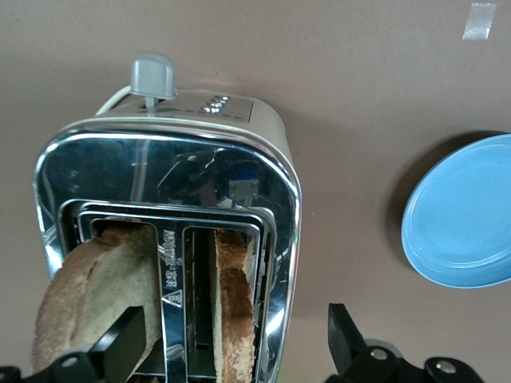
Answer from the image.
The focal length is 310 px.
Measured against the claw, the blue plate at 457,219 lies right.
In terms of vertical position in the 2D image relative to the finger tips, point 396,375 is further down.
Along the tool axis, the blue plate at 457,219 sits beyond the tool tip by 0.209 m.
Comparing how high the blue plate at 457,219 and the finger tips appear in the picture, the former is higher.
